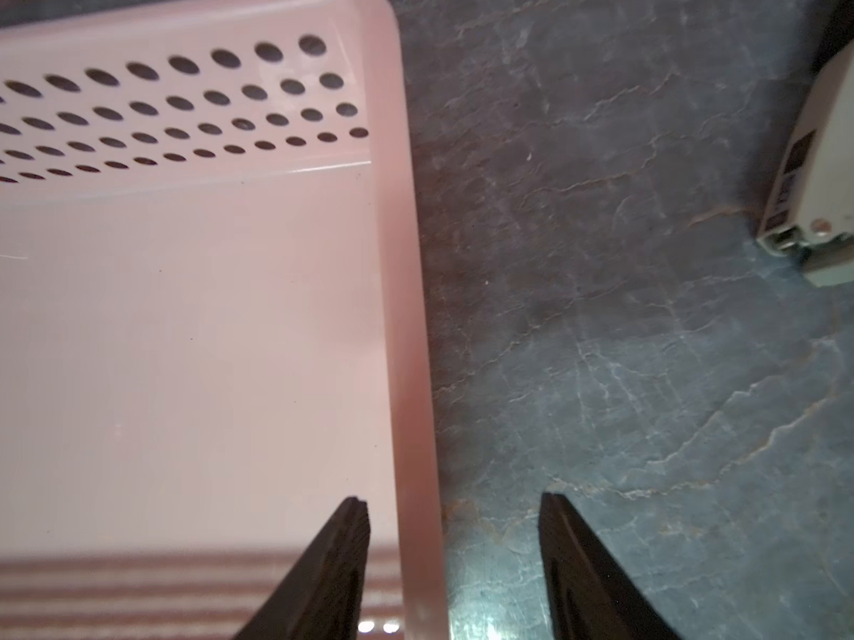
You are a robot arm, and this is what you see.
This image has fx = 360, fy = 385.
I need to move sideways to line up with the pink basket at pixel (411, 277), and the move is 0.4in to the left.
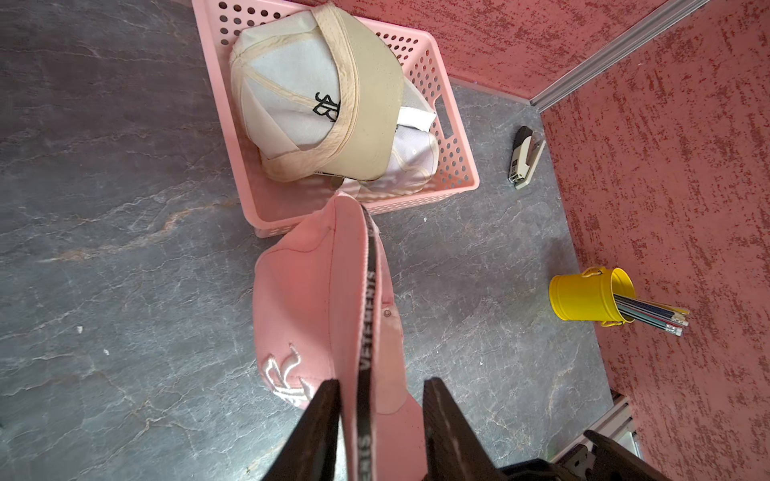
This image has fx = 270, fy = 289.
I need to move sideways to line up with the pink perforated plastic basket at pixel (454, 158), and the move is 4.8in to the right.
